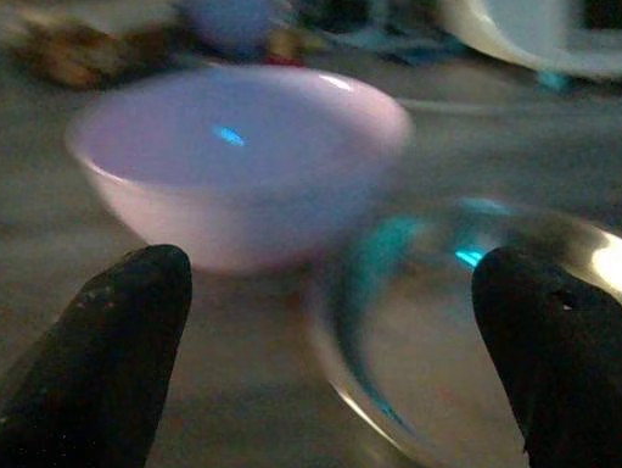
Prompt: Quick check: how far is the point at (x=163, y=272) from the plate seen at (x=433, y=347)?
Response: about 4.9 inches

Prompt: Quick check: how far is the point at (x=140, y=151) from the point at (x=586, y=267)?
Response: about 7.7 inches

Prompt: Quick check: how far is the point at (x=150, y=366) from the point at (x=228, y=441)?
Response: about 3.5 inches

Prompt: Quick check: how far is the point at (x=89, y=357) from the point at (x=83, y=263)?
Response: about 7.3 inches

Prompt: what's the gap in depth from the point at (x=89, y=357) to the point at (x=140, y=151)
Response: about 6.4 inches

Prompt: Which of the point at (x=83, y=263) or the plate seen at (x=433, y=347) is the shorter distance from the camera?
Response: the plate seen at (x=433, y=347)

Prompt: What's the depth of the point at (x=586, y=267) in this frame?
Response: about 7.9 inches

